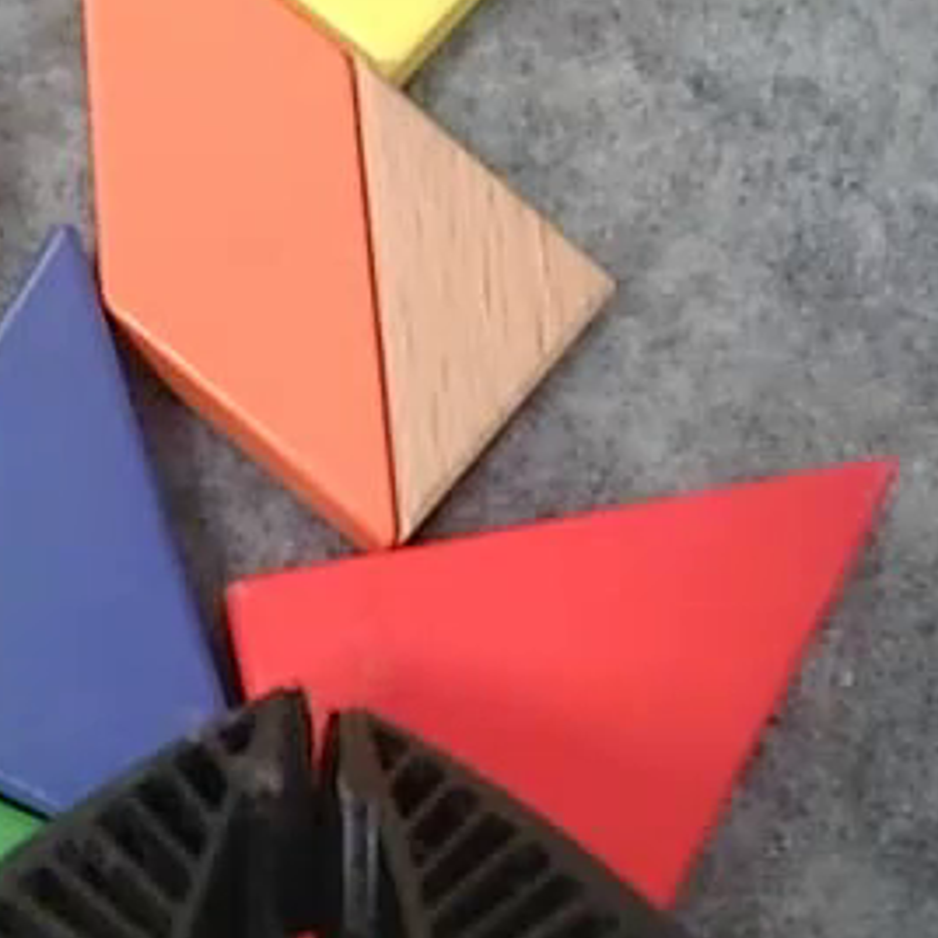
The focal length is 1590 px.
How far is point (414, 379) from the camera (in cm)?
15.2
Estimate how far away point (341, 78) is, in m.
0.157
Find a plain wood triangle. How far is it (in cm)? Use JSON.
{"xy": [467, 295], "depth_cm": 15.6}
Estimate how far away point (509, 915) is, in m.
0.103
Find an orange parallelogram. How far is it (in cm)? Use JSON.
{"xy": [243, 190], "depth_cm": 15.3}
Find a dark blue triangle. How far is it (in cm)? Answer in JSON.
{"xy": [33, 565], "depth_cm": 14.1}
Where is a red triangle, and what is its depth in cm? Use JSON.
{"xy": [572, 645], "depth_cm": 14.8}
